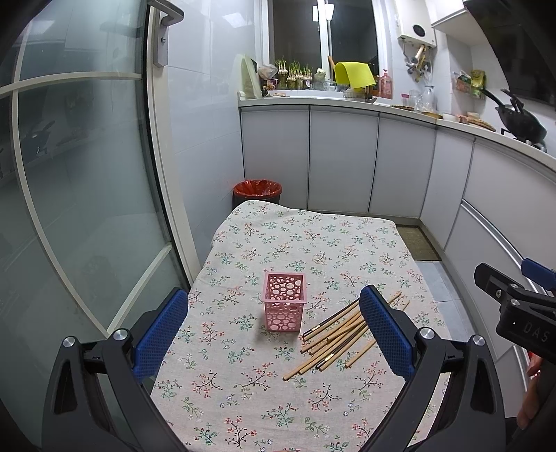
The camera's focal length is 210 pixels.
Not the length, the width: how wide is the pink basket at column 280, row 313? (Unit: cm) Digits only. 7.0
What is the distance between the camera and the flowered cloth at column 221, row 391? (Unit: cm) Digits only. 27.5
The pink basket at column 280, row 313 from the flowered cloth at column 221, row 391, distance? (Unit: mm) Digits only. 180
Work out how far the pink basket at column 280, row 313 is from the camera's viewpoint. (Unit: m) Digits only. 0.358
